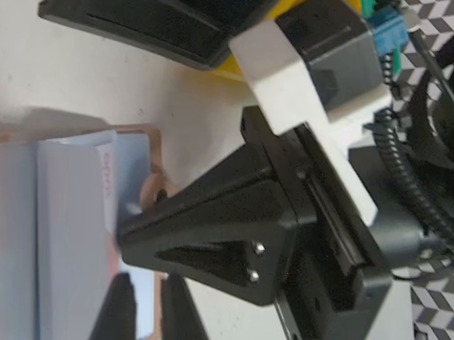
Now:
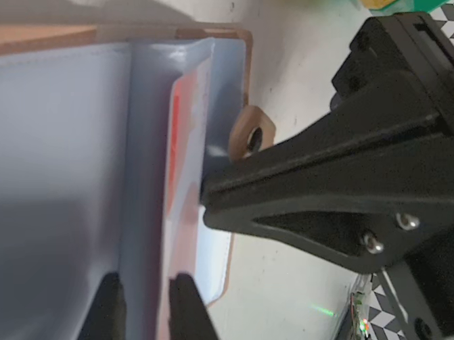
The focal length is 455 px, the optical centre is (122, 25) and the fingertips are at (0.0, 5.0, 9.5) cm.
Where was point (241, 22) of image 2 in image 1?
[151, 122]
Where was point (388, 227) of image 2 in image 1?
[252, 256]
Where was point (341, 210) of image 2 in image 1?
[208, 241]
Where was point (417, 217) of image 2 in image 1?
[259, 242]
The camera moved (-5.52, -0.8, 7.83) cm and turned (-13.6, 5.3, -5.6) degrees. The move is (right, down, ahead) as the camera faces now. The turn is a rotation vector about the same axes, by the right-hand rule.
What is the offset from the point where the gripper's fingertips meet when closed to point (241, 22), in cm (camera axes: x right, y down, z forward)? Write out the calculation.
In image 1: (151, 122)
Lens distortion: small
Corrected for the turn = (151, 122) rotated by (13.6, -5.3, 5.6) degrees = (104, 13)
Shift in x = 104 - 241 = -137 px
Pixels from centre = 104 - 122 = -18 px
Depth = (focal length · move right - pixels from centre · move ahead) / shift = (455 · (-5.52) - (-18) · 7.83) / (-137) = (-2511.6 - (-140.94)) / (-137) = -2370.66 / (-137) = 17.3 cm
Right of the camera = (x - centre x) · depth / focal length = (241 - 122) · 17.3 / 455 = 4.5 cm
Down from the camera = (y - centre y) · depth / focal length = (22 - 25) · 17.3 / 455 = -0.1 cm
Offset = (right, down, depth) - fingertips = (4.5, -0.1, 17.3) - (0.0, 5.0, 9.5) = (4.5, -5.1, 7.8) cm
Is that point where the fingertips would close? no
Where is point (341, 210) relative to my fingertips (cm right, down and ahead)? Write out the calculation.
In image 1: (208, 241)
Lens distortion: small
Corrected for the turn = (208, 241) rotated by (13.6, -5.3, 5.6) degrees = (145, 123)
Shift in x = 145 - 341 = -196 px
Pixels from centre = 145 - 122 = 23 px
Depth = (focal length · move right - pixels from centre · move ahead) / shift = (455 · (-5.52) - 23 · 7.83) / (-196) = (-2511.6 - 180.09) / (-196) = -2691.69 / (-196) = 13.7 cm
Right of the camera ≈ 6.5 cm
Down from the camera ≈ 5.2 cm
Offset = (right, down, depth) - fingertips = (6.5, 5.2, 13.7) - (0.0, 5.0, 9.5) = (6.5, 0.2, 4.2) cm
Is that point where the fingertips would close? no
